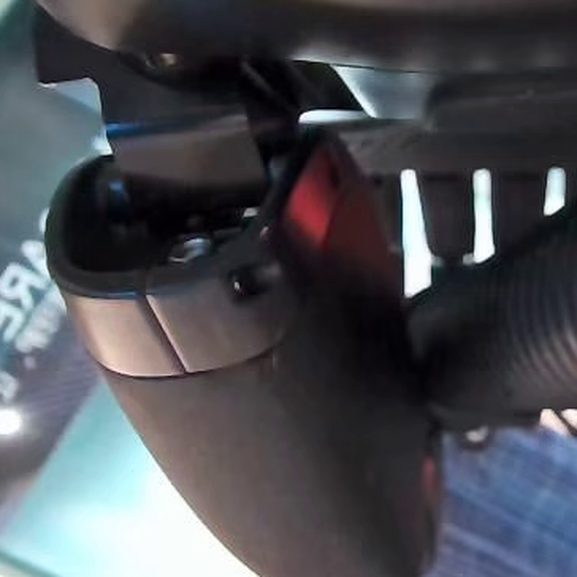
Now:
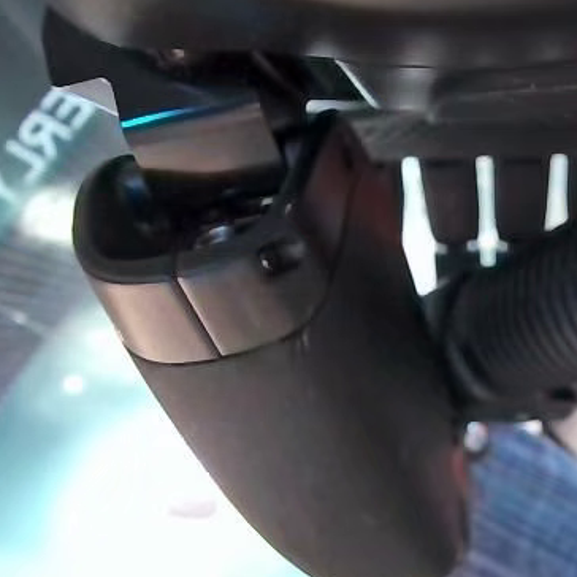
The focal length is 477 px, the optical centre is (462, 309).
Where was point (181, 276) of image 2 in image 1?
moved
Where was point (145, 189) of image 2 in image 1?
on the gripper
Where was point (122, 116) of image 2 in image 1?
on the gripper
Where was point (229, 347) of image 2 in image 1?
moved
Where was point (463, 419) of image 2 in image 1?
on the gripper
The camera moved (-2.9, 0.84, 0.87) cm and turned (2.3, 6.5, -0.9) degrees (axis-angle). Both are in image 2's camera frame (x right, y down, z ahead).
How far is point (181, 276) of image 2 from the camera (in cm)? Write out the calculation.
Match in image 1: it moved, so can't triangulate
Depth by eye ≈ 5.5 cm
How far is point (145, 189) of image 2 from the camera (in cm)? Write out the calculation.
Match in image 1: it moves with the camera, so can't triangulate
Depth by eye ≈ 6.1 cm
